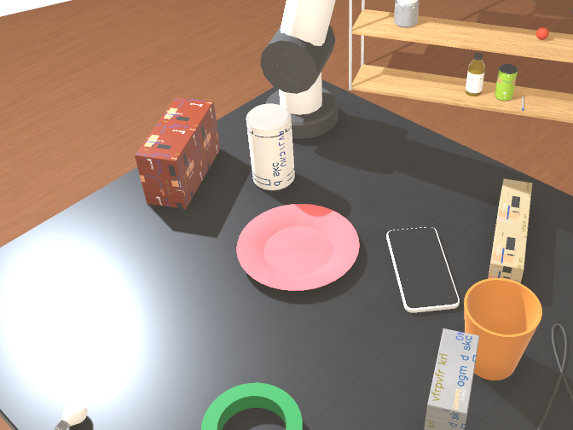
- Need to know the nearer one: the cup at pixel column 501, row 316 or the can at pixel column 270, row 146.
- Closer: the cup
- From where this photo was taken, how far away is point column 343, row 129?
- It's 48.4 inches away.
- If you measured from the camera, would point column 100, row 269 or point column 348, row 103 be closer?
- Point column 100, row 269 is nearer the lens.
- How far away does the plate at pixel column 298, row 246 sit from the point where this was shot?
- 40.1 inches or so.
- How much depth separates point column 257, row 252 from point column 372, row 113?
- Roughly 9.8 inches farther from the camera.
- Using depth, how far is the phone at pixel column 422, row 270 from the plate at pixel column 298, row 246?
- About 7.0 inches apart.
